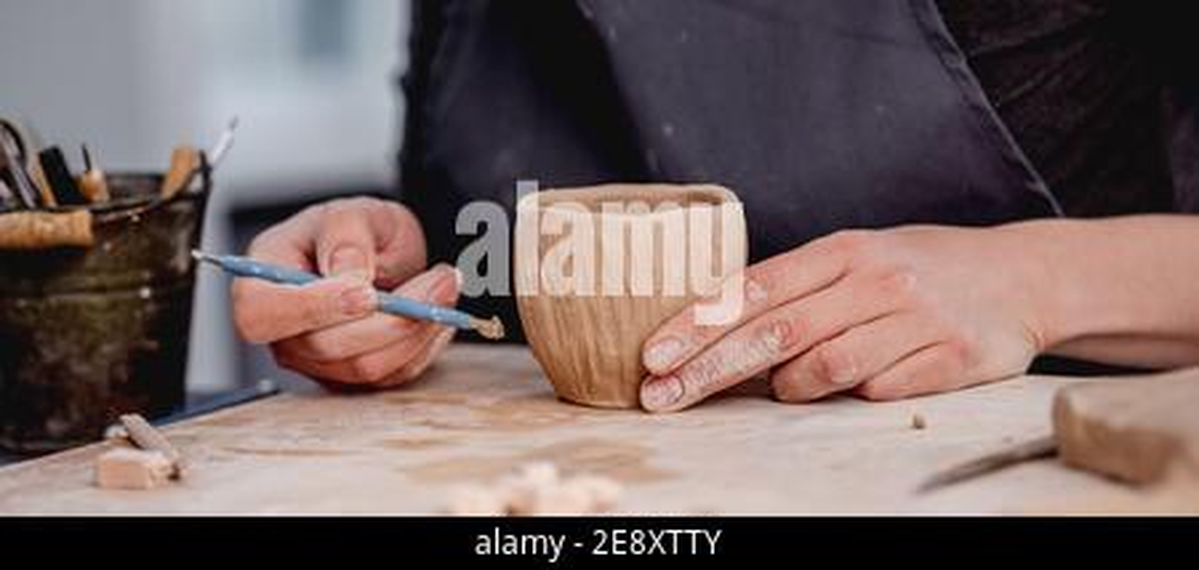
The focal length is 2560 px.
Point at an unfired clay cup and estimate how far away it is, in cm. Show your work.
Position in the image: (616, 278)
Edge pixels: (534, 355), (720, 187)
Apparent size = √((720 − 534)² + (355 − 187)²) = 251 px
Actual size ≈ 11.0 cm
Depth = focal length × actual size ÷ apparent size = 2560 × 11.0 ÷ 251 = 112.2 cm
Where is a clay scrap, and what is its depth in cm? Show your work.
Position in the image: (536, 494)
Edge pixels: (448, 502), (622, 491)
Apparent size = √((622 − 448)² + (502 − 491)²) = 174 px
Actual size ≈ 6.7 cm
Depth = focal length × actual size ÷ apparent size = 2560 × 6.7 ÷ 174 = 98.6 cm
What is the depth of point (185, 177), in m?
1.29
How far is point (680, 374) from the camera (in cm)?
114.0
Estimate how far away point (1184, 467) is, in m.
0.95
